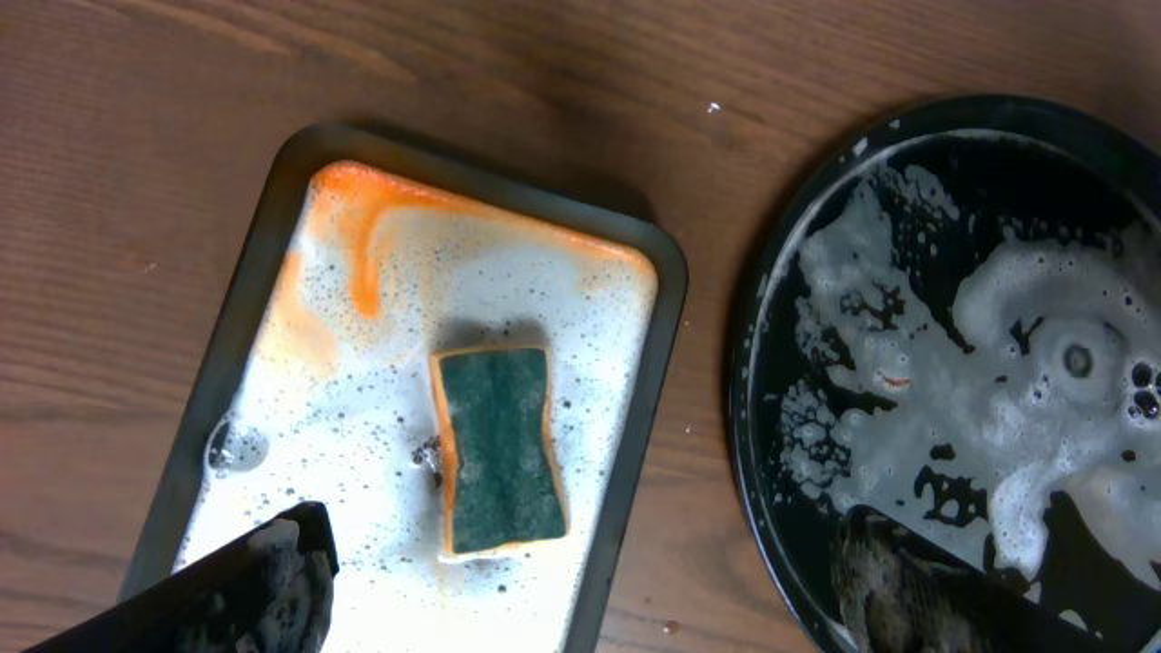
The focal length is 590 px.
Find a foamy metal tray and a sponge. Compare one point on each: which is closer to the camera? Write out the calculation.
Foamy metal tray: at (497, 263), depth ≈ 29.2 cm
Sponge: at (490, 380), depth ≈ 26.0 cm
Depths: 26.0 < 29.2
Closer to the camera: sponge
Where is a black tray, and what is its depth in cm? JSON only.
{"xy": [329, 144], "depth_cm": 26.8}
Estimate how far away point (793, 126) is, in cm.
33.5
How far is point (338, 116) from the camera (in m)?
0.291
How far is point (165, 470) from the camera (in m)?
0.254
